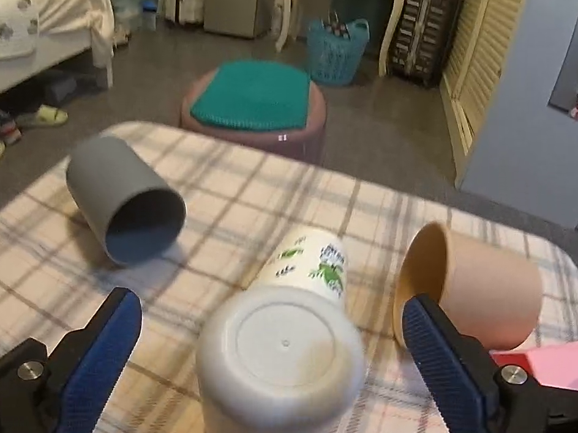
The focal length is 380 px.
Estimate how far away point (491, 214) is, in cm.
126.3
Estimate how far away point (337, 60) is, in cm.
187.9
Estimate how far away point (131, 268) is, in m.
0.275
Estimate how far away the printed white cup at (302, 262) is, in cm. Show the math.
True size ~ 4.9 cm
Opposite edges: (272, 254), (346, 274)
Size in pixels = sqrt((346 - 272)**2 + (274 - 254)**2) = 77 px
Depth = focal length * true size / size in pixels = 380 * 4.9 / 77 = 24.2 cm
